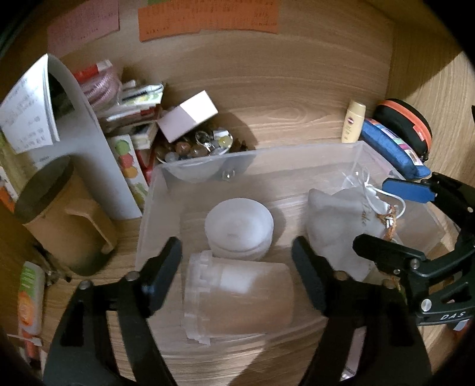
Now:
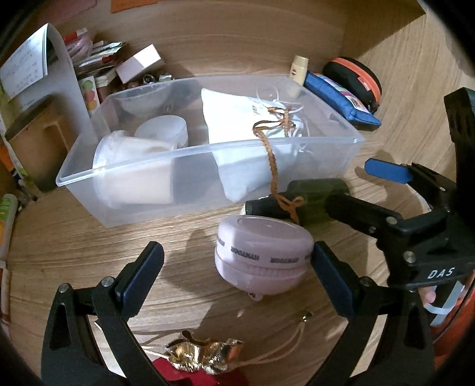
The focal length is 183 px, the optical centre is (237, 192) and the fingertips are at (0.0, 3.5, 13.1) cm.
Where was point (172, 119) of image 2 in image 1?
[250, 209]
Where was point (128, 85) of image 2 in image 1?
[176, 146]
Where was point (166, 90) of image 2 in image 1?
[229, 157]
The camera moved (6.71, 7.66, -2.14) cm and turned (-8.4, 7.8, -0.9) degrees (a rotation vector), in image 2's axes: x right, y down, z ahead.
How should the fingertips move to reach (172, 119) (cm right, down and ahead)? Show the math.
In image 1: (250, 209)
Lens distortion: too large to triangulate
Estimated depth: about 20.0 cm
Right of the camera: about -7.9 cm
Down from the camera: about -8.9 cm
Offset = (right, down, depth) - fingertips = (-7.9, -8.9, 20.0) - (0.0, 3.5, 13.1) = (-7.9, -12.4, 6.9) cm
If I closed now, would that point be between the fingertips? no
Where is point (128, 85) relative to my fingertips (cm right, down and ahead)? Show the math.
In image 1: (176, 146)
Lens distortion: too large to triangulate
Estimated depth: about 20.7 cm
Right of the camera: about -16.6 cm
Down from the camera: about -16.2 cm
Offset = (right, down, depth) - fingertips = (-16.6, -16.2, 20.7) - (0.0, 3.5, 13.1) = (-16.6, -19.7, 7.6) cm
If I closed now, would that point be between the fingertips? no
